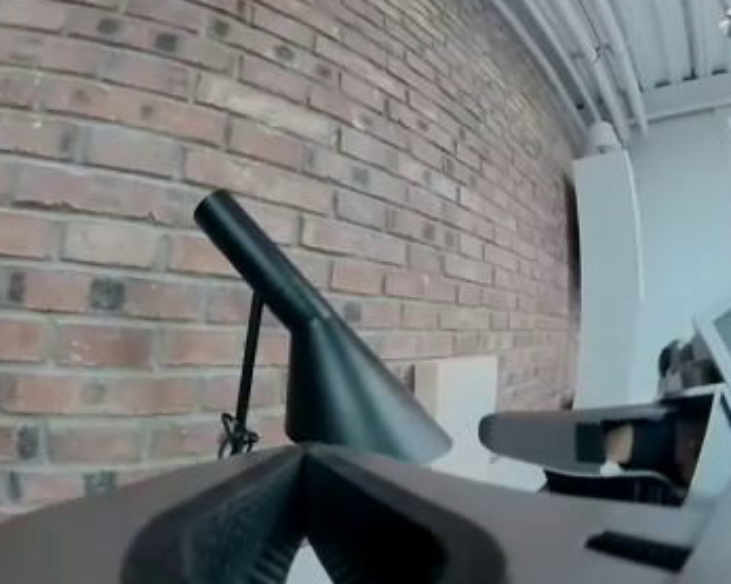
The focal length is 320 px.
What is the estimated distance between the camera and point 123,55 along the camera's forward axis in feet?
0.888

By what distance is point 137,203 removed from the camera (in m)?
0.300

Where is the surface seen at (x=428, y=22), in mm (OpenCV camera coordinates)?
(203, -731, 730)

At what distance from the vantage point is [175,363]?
33.0cm

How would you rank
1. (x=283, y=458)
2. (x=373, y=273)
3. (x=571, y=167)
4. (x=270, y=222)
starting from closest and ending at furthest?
(x=283, y=458) → (x=270, y=222) → (x=373, y=273) → (x=571, y=167)

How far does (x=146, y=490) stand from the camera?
6.3cm

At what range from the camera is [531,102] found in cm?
125.4

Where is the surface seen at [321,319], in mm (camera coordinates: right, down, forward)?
(-37, 23, 264)

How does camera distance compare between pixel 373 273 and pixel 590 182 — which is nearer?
pixel 373 273

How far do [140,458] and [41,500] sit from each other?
13.4 centimetres

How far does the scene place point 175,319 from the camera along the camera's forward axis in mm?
332

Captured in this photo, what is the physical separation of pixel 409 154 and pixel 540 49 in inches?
65.58

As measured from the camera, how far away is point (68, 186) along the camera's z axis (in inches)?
9.61

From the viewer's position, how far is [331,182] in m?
0.495

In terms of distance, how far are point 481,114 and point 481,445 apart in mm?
887

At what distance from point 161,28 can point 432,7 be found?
2.661 feet

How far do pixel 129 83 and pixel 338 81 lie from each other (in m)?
0.349

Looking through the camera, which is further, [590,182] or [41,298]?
[590,182]

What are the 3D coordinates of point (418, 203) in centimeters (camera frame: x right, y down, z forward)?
(11.0, -17.9, 64.5)

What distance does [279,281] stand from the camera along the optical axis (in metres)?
0.263

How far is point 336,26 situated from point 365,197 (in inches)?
13.72

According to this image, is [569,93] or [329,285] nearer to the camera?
[329,285]

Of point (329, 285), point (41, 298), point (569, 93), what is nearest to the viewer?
point (41, 298)
